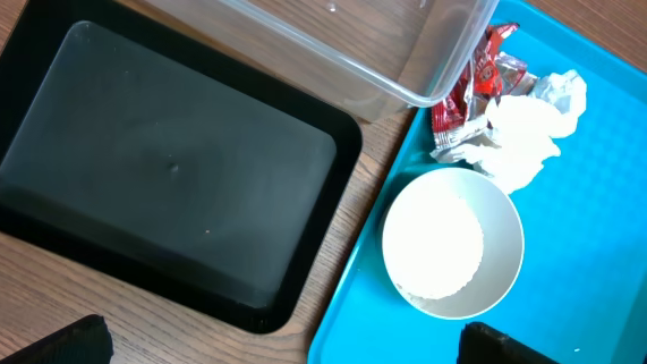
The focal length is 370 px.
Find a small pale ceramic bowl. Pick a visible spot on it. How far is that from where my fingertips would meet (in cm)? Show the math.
Where the fingertips would meet: pixel (282, 336), depth ≈ 9.5 cm
Small pale ceramic bowl: pixel (454, 183), depth ≈ 31.6 cm
Ahead = object depth - fingertip depth = 31.6 - 9.5 = 22.1 cm
Right of the fingertips ≈ 14.6 cm
Down from the fingertips ≈ -5.3 cm
Straight-line distance = √(ahead² + right² + down²) = √(22.1² + 14.6² + (-5.3)²) = 27.0 cm
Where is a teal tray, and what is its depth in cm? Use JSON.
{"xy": [572, 310], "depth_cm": 35.4}
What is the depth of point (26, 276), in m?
0.296
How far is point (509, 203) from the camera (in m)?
0.298
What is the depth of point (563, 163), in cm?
35.7
